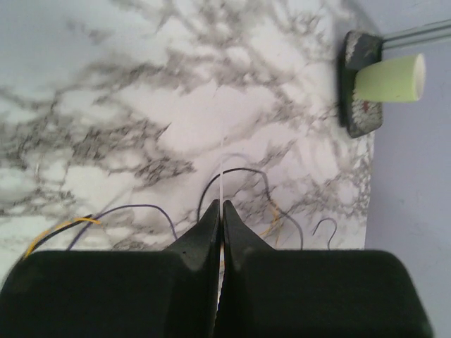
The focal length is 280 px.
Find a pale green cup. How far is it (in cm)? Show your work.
Position in the image: (395, 80)
Edge pixels: (387, 60), (393, 101)
Size in the image = √((393 - 387)² + (101 - 60)²) = 41 px
Actual size ≈ 7.6 cm
Depth = focal length · actual size / size in the image = 280 · 7.6 / 41 = 51.9 cm
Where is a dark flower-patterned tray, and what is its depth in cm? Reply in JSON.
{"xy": [361, 115], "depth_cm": 58.5}
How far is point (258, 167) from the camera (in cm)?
37.3
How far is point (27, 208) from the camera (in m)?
0.19
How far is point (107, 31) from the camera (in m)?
0.22
